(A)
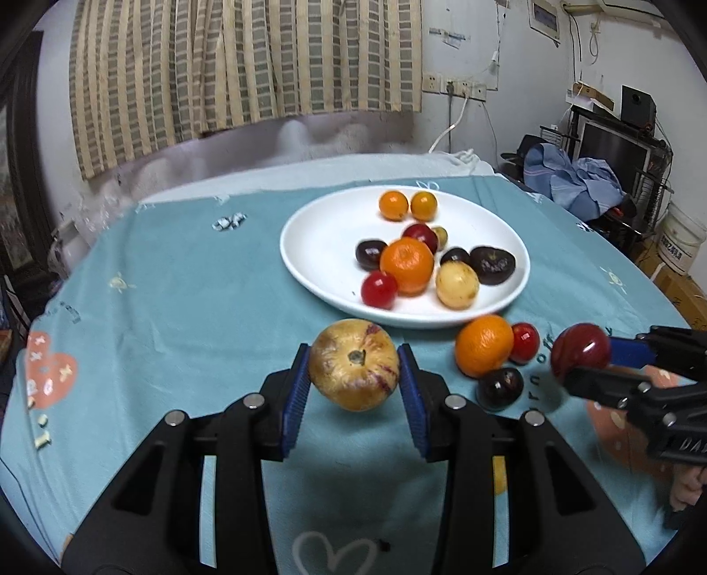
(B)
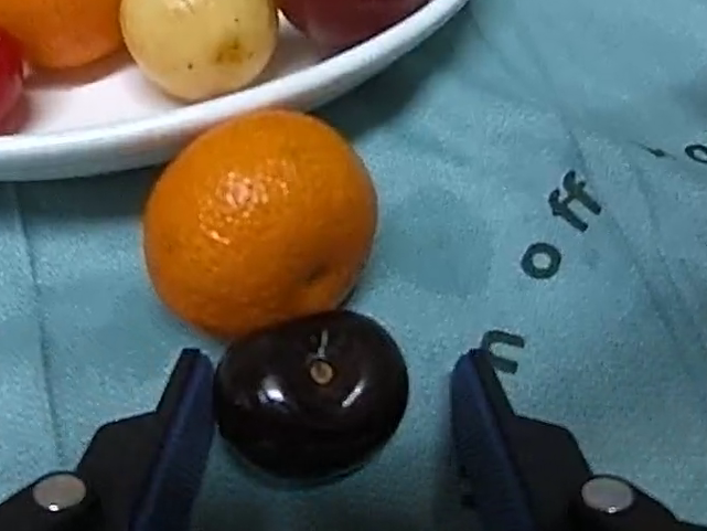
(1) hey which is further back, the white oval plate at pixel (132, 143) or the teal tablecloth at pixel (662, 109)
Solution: teal tablecloth
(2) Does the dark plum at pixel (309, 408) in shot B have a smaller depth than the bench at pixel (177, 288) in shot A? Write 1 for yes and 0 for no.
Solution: 1
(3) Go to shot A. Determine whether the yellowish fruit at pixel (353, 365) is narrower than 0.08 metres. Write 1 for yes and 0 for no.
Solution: 1
